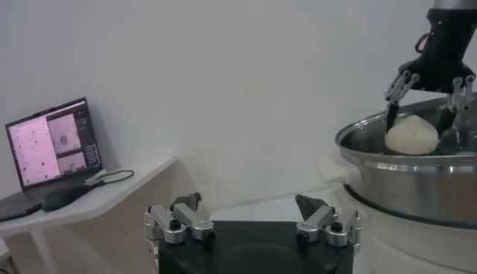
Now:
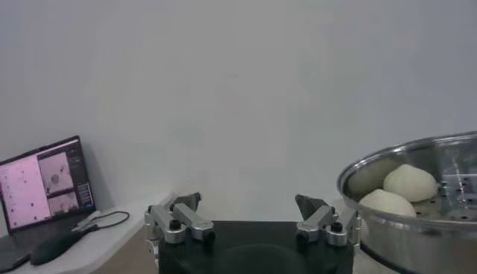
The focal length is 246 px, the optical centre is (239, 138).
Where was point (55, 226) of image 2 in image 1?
[65, 183]
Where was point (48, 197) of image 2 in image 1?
[58, 157]
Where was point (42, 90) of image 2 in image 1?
[49, 51]
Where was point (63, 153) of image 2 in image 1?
[71, 115]
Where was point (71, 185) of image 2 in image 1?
[79, 146]
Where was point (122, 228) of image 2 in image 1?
[127, 183]
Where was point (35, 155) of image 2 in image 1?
[44, 116]
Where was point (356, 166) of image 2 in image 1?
[357, 125]
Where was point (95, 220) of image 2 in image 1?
[101, 177]
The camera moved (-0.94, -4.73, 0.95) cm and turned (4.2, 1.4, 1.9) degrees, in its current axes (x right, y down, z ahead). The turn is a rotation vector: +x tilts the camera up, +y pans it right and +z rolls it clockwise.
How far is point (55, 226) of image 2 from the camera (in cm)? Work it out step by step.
Match in image 1: (65, 183)
Lens distortion: small
Without the rotation = (65, 183) rotated by (-4.2, -1.4, -1.9) degrees = (55, 209)
Shift in y = 209 − 226 = -17 px
Pixels from centre = 209 − 138 = 71 px
Depth = (focal length × move down − pixels from centre × move ahead) ÷ shift = (246 × (-4.73) − 71 × 0.95) ÷ (-17) = (-1163.58 − 67.45) ÷ (-17) = -1231.03 ÷ (-17) = 72.4 cm
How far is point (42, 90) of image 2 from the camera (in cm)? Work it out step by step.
Match in image 1: (49, 51)
Lens distortion: small
Without the rotation = (49, 51) rotated by (-4.2, -1.4, -1.9) degrees = (41, 76)
Shift in y = 76 − 90 = -14 px
Pixels from centre = 76 − 138 = -62 px
Depth = (focal length × move down − pixels from centre × move ahead) ÷ shift = (246 × (-4.73) − (-62) × 0.95) ÷ (-14) = (-1163.58 − (-58.9)) ÷ (-14) = -1104.68 ÷ (-14) = 78.9 cm
